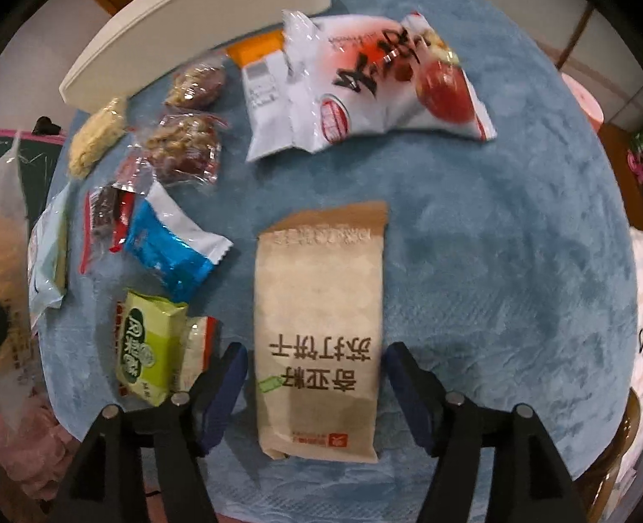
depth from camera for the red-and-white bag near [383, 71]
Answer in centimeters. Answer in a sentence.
From where the picture was taken, the red-and-white bag near [383, 71] is about 9.2 cm away.
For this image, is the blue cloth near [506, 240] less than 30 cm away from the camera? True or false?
True
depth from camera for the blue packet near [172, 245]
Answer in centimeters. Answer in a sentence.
In camera coordinates, the blue packet near [172, 245] has a depth of 12.3 cm.
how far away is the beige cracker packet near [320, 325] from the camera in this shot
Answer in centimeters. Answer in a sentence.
From the lens, the beige cracker packet near [320, 325] is about 10.9 cm away.
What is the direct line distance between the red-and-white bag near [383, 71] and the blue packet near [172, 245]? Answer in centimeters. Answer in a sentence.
The blue packet near [172, 245] lies at a distance from the red-and-white bag near [383, 71] of about 13.6 cm.
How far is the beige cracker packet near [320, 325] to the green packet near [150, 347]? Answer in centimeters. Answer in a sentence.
The estimated distance from the green packet near [150, 347] to the beige cracker packet near [320, 325] is 9.0 cm.
